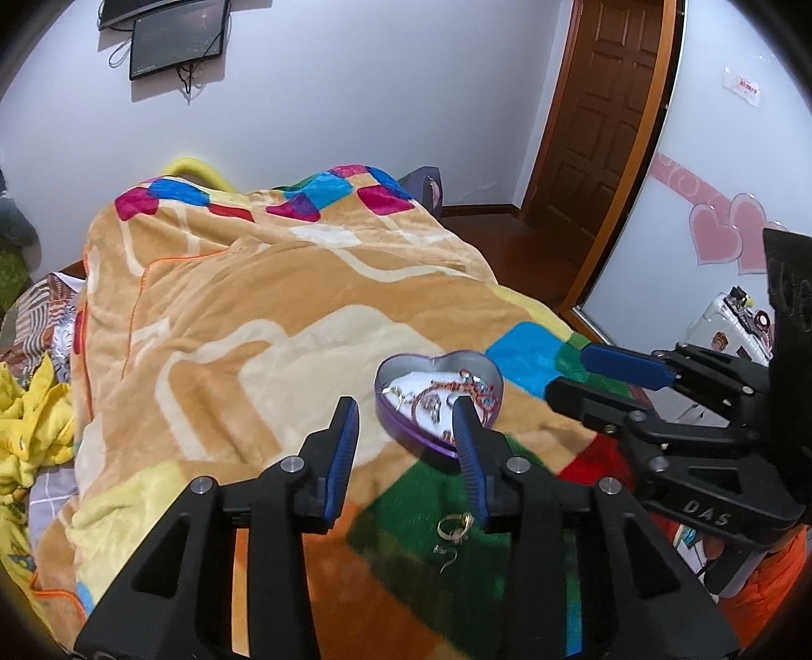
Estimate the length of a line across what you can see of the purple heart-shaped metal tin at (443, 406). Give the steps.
True size ~ 9.4 cm
Edge pixels: (376, 411), (501, 402)
Apparent size = sqrt((501 - 376)**2 + (411 - 402)**2) = 125 px
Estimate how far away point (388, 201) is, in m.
0.688
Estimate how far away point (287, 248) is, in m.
0.348
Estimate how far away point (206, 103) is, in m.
0.815
